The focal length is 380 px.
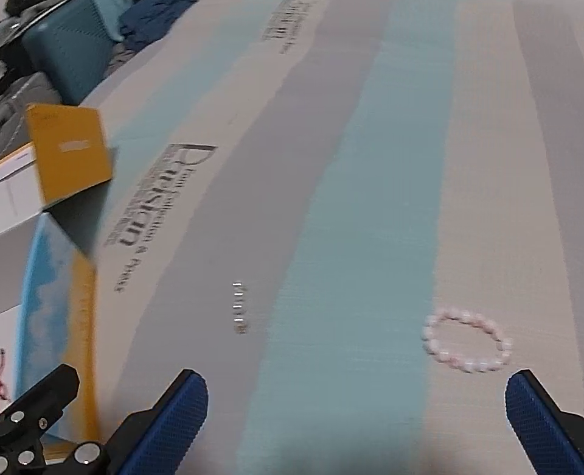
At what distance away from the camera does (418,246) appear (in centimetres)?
37.4

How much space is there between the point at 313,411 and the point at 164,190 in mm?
367

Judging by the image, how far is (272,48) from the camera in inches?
29.27

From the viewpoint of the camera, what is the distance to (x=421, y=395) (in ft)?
0.907

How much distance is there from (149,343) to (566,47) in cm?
92.8

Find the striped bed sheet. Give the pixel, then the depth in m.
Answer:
(369,192), 0.434 m

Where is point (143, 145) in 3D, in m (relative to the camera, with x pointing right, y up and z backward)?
(-0.263, 0.162, -0.610)

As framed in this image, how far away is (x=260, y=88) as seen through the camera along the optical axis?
643 mm

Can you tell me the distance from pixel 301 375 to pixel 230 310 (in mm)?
101

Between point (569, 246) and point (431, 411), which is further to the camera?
point (569, 246)

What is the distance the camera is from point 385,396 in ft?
0.931

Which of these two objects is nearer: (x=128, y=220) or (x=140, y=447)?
(x=140, y=447)

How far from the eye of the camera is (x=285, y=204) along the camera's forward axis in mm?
447

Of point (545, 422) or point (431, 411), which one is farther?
point (431, 411)

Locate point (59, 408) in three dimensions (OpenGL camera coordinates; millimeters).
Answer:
(-113, -74, -138)

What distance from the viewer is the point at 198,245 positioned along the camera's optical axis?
16.99 inches

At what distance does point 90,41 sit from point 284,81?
0.689 m

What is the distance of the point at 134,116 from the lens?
2.255 feet

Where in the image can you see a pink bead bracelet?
(468, 341)
